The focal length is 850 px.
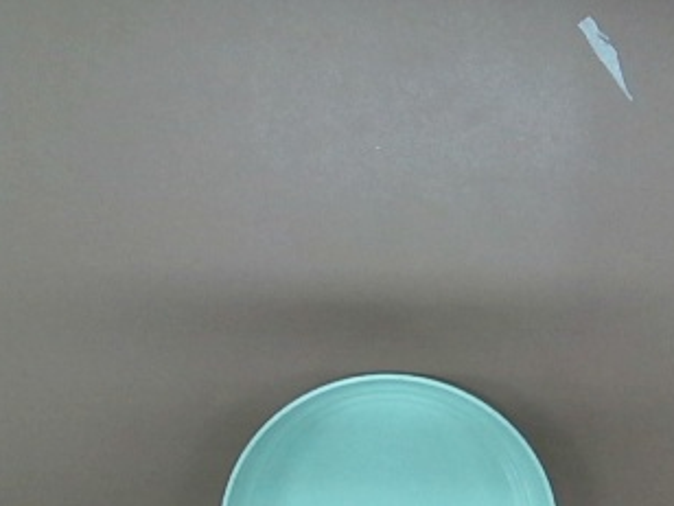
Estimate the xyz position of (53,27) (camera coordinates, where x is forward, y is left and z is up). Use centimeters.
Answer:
(51.1, 16.3, 13.0)

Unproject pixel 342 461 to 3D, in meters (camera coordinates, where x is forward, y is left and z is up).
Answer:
(0.510, -0.004, -0.125)

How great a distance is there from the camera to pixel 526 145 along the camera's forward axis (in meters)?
0.490

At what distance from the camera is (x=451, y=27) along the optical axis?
0.489 metres

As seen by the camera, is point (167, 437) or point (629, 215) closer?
point (629, 215)

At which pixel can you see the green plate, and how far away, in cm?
(259, 504), 50.9 cm

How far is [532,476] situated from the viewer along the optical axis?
0.485 metres

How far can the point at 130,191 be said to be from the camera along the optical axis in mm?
514

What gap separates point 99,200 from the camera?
51.6cm

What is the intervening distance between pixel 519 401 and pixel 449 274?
88mm

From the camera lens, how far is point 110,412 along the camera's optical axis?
0.526 metres

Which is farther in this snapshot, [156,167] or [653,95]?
[156,167]

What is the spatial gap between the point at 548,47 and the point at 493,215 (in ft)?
0.336

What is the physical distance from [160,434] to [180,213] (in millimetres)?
135

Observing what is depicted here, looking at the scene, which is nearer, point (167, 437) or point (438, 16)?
point (438, 16)

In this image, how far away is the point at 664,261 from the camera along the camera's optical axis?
1.597 feet

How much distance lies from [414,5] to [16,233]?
0.886 feet

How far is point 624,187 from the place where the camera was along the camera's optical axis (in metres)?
0.486
